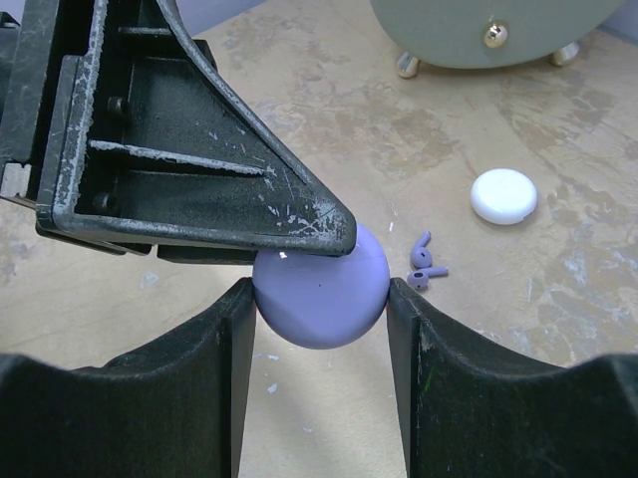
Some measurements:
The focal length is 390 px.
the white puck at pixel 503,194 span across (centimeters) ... 5
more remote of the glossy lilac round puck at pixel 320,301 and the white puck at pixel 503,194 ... white puck
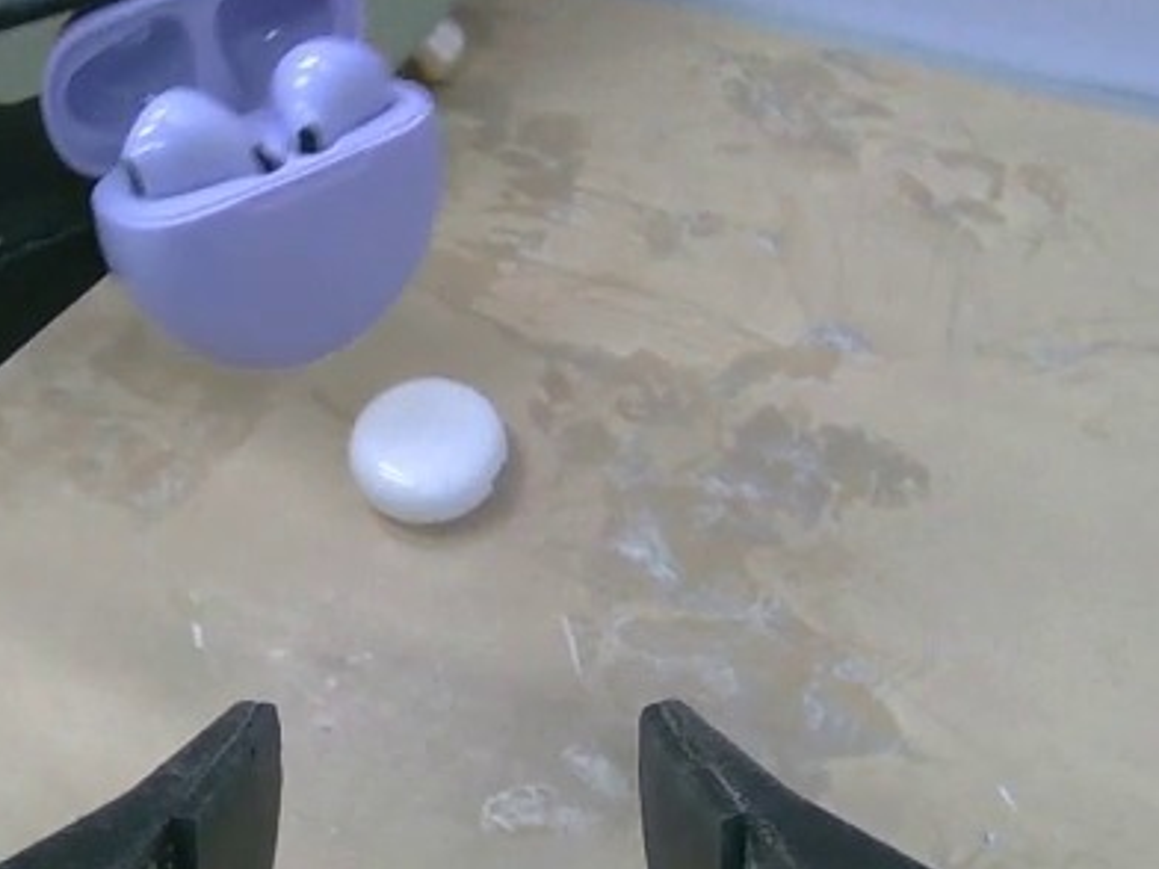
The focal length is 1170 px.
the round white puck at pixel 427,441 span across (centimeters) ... 5
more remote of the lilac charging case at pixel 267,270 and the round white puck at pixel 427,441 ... round white puck
